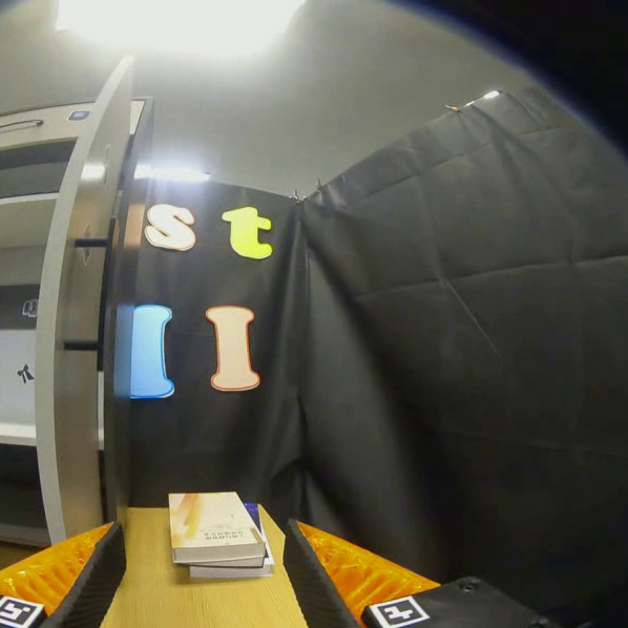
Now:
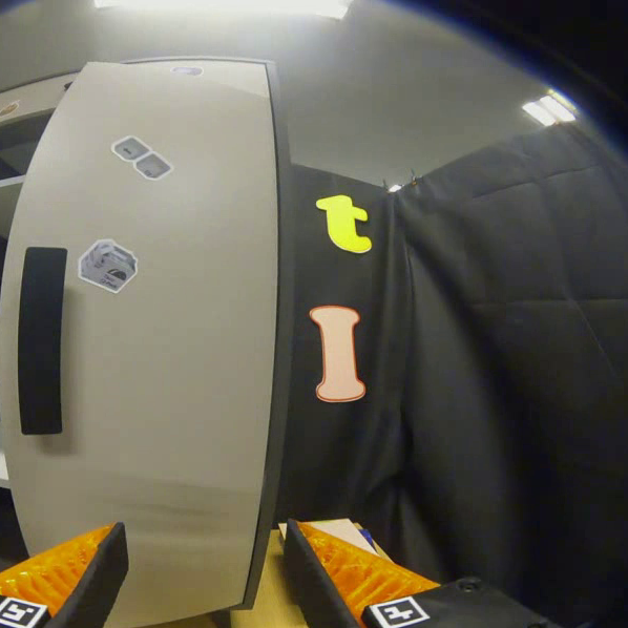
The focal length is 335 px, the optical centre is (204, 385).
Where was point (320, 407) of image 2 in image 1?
[215, 396]
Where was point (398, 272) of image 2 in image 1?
[298, 274]
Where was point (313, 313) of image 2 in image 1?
[209, 313]
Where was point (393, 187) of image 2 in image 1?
[301, 197]
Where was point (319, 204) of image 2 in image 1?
[225, 216]
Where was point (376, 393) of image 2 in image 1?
[275, 384]
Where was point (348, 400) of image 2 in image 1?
[242, 389]
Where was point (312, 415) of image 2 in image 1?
[207, 403]
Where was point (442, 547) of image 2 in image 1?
[350, 528]
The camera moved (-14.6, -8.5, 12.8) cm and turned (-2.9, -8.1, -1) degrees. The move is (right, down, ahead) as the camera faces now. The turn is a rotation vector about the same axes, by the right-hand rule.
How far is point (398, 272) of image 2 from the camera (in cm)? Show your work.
Same point in image 1: (298, 274)
Lens distortion: too large to triangulate
Depth ~ 95.6 cm
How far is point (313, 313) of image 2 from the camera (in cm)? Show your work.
Same point in image 1: (209, 313)
Lens distortion: too large to triangulate
Depth ~ 89.9 cm
